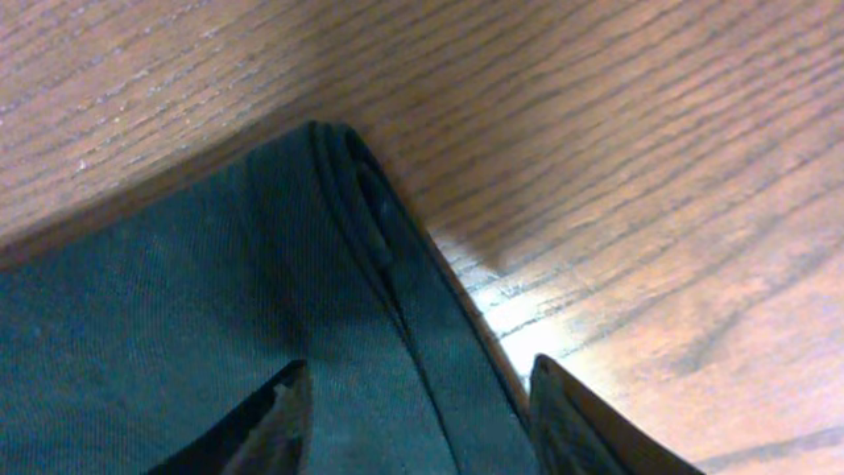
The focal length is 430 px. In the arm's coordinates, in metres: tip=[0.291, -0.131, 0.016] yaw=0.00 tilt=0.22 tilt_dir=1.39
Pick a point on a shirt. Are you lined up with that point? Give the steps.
Shirt: at (160, 304)
Where the gripper would land: (414, 345)
Offset right in the image ≈ -0.066 m
Offset up in the image ≈ 0.013 m
Image right, in the arm's axes = (cos(yaw), sin(yaw)) = (cos(0.00), sin(0.00)) = (1.000, 0.000)
Image up, in the arm's axes = (-sin(yaw), cos(yaw)) = (0.000, 1.000)
Move = offset right × image right + offset up × image up = -0.066 × (1.000, 0.000) + 0.013 × (0.000, 1.000) = (-0.066, 0.013) m
Goal = tip + move = (0.291, -0.131) + (-0.066, 0.013) = (0.225, -0.118) m
Length of the move = √((-0.066)² + 0.013²) = 0.067 m
Lined up (within 0.02 m)? 0.067 ≥ 0.02, so no
